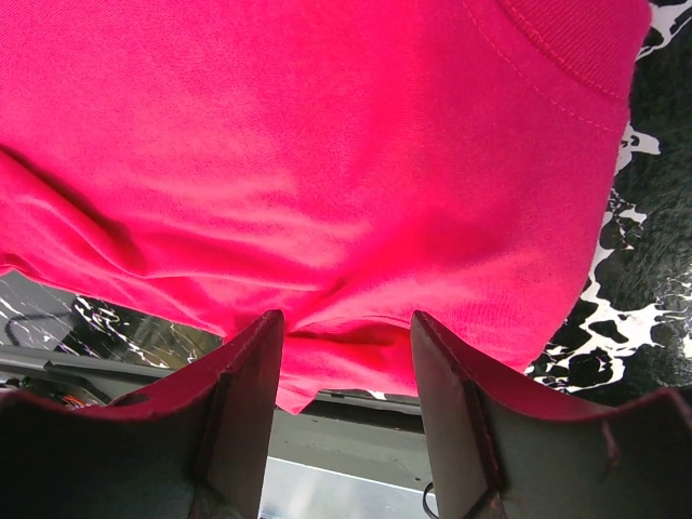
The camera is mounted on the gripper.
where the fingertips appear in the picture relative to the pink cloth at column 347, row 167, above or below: Below.
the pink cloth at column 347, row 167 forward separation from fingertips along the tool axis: 5 cm.
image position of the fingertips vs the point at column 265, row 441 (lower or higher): Higher.
